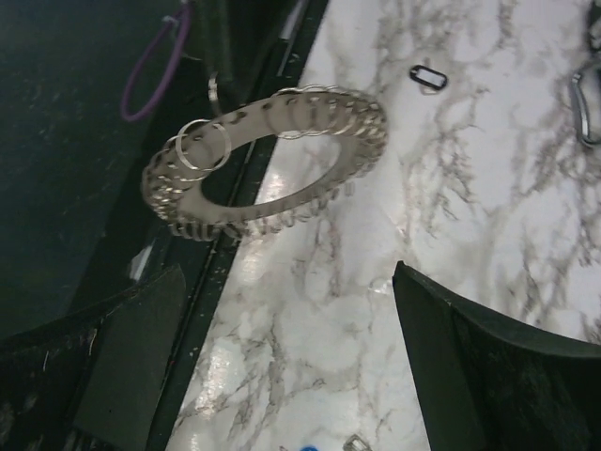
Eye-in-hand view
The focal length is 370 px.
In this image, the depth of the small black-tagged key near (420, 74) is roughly 44.7 cm.
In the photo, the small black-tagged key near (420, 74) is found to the right of the gripper.
